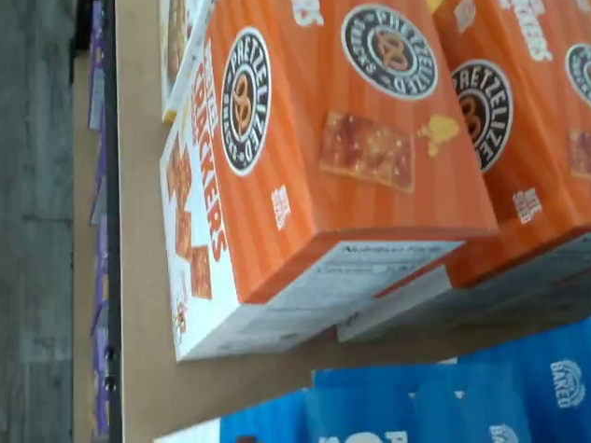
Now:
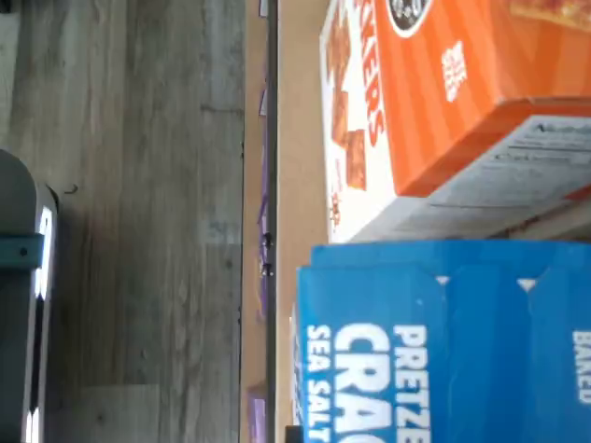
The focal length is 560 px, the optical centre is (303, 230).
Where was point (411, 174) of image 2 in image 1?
[251, 286]
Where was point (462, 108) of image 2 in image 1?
[289, 235]
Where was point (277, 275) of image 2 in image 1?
[122, 390]
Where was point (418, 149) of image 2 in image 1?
[257, 265]
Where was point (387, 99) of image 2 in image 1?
[228, 222]
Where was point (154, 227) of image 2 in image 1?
out of view
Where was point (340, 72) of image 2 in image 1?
[182, 194]
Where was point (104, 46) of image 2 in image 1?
out of view
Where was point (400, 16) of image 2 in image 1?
[235, 158]
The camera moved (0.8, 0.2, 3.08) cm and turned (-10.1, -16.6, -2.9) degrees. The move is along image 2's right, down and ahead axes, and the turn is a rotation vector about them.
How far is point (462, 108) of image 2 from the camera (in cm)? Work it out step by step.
Match in image 1: (289, 235)
Lens distortion: small
Corrected for the turn = (289, 235) rotated by (10.1, 16.6, 2.9) degrees = (459, 137)
Parallax in y = 137 - 108 = 29 px
Pixels from centre = 137 - 230 = -93 px
Depth = (focal length * move down - pixels from centre * move ahead) / parallax = (560 * 0.2 - (-93) * 3.08) / 29 = (112 - (-286.44)) / 29 = 398.44 / 29 = 13.7 cm
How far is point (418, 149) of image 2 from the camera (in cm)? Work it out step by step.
Match in image 1: (257, 265)
Lens distortion: small
Corrected for the turn = (257, 265) rotated by (10.1, 16.6, 2.9) degrees = (422, 167)
Parallax in y = 167 - 149 = 18 px
Pixels from centre = 167 - 230 = -63 px
Depth = (focal length * move down - pixels from centre * move ahead) / parallax = (560 * 0.2 - (-63) * 3.08) / 18 = (112 - (-194.04)) / 18 = 306.04 / 18 = 17.0 cm
